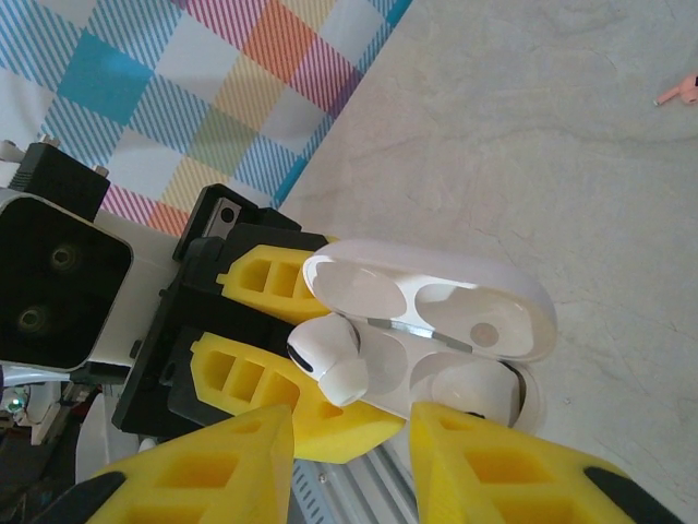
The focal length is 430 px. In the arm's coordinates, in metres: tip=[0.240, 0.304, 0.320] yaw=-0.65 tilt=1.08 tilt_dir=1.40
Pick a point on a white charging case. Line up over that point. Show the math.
White charging case: pixel (430, 313)
Spot straight below the gripper: (636, 447)
Gap right in the picture ≈ 0.015 m, ignoring height (the point only appears left of the landing spot because of the viewpoint)
Gap up in the picture ≈ 0.024 m
Picture right, in the arm's axes = (cos(yaw), sin(yaw)) = (cos(-0.65), sin(-0.65)) = (0.796, -0.605)
Picture up, in the arm's axes = (-sin(yaw), cos(yaw)) = (0.605, 0.796)
Move = gap right * picture right + gap up * picture up = 0.015 * (0.796, -0.605) + 0.024 * (0.605, 0.796) = (0.026, 0.010) m
New position = tip + move = (0.240, 0.304) + (0.026, 0.010) = (0.266, 0.314) m
Distance to move = sqrt(0.026^2 + 0.010^2) = 0.028 m
Lined up before moving (within 0.02 m)? 0.028 >= 0.02, so no
